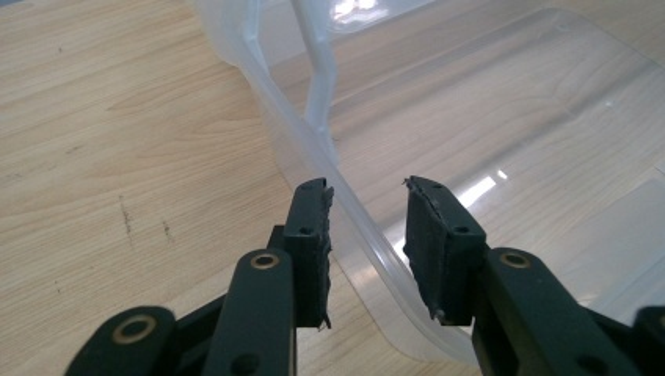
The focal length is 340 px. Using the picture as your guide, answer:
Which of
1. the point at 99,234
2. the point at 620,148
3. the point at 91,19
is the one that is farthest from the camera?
the point at 91,19

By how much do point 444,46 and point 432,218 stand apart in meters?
0.250

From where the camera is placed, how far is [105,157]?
0.764ft

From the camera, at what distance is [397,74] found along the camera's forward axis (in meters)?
0.271

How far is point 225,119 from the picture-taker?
24.9cm

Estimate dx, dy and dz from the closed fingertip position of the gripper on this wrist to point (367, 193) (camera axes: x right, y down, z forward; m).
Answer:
(0.012, -0.002, 0.105)

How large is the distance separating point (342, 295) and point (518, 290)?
0.134 metres

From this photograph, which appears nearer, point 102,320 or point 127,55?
point 102,320

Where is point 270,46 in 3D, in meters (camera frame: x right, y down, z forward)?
(-0.052, -0.120, 0.288)

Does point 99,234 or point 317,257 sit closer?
point 317,257

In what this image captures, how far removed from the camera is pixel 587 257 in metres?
0.196

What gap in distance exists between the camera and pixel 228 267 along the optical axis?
0.640 feet

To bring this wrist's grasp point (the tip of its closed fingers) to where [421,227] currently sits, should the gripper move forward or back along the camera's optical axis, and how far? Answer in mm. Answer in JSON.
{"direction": "back", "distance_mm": 21}

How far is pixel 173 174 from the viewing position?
226 millimetres

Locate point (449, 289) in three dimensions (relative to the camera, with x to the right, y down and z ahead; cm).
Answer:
(2.7, 2.4, 7.8)

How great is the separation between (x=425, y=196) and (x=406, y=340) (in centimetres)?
11.3

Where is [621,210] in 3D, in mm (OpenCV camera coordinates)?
(181, 15, 210)

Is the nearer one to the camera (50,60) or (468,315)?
(468,315)

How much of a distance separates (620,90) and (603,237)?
5.32 inches

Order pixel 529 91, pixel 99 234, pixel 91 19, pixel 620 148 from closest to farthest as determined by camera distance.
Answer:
pixel 99 234, pixel 620 148, pixel 529 91, pixel 91 19

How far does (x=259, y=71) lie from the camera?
0.132m

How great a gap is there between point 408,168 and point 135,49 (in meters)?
0.250

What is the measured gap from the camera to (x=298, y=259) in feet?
0.252

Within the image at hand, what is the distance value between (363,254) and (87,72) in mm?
266

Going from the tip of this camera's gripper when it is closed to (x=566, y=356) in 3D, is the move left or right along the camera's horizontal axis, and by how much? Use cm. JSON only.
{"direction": "right", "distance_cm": 2.2}

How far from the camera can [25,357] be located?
17.2 centimetres

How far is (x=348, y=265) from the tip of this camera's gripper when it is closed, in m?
0.090
